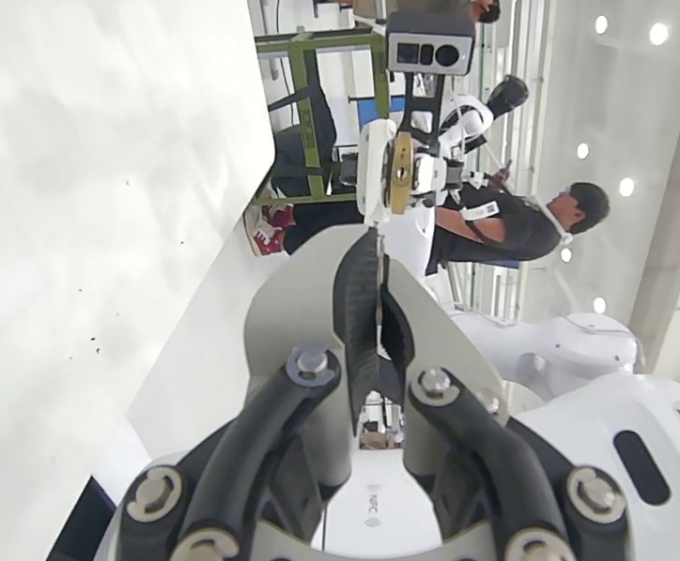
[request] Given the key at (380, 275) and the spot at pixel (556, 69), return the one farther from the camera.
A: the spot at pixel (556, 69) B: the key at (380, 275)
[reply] A
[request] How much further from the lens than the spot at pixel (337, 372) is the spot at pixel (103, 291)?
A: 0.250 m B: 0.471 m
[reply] A
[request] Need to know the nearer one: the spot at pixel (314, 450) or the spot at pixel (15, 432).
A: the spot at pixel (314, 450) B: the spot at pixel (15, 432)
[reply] A
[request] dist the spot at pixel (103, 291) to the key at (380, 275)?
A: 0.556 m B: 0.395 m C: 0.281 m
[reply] C
